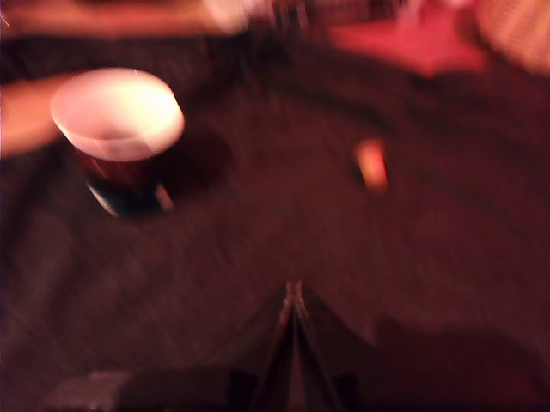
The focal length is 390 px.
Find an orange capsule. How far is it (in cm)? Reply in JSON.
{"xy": [372, 162], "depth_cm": 36.8}
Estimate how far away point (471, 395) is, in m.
0.054
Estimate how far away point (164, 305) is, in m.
0.268
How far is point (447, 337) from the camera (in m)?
0.288
